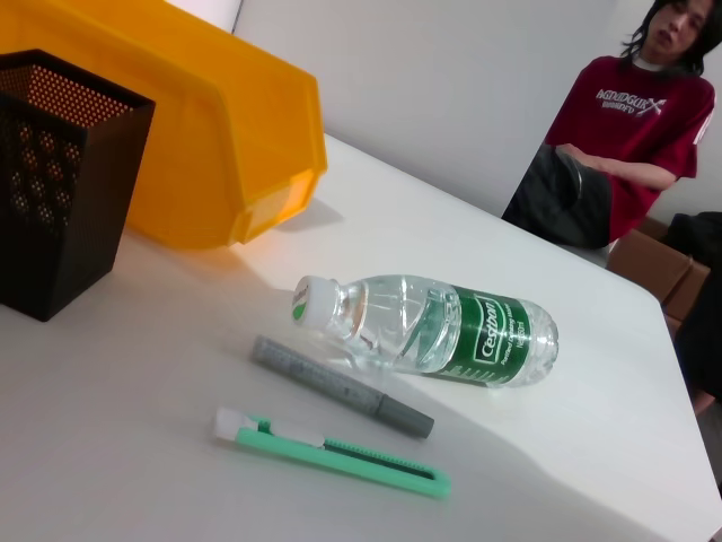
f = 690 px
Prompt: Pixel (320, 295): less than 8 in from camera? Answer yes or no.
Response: no

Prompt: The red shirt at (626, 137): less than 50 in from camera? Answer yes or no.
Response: no

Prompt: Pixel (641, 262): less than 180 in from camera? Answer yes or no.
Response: yes

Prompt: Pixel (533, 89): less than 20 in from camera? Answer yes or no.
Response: no

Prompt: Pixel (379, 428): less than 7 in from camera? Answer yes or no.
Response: no

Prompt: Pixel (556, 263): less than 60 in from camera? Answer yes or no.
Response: yes

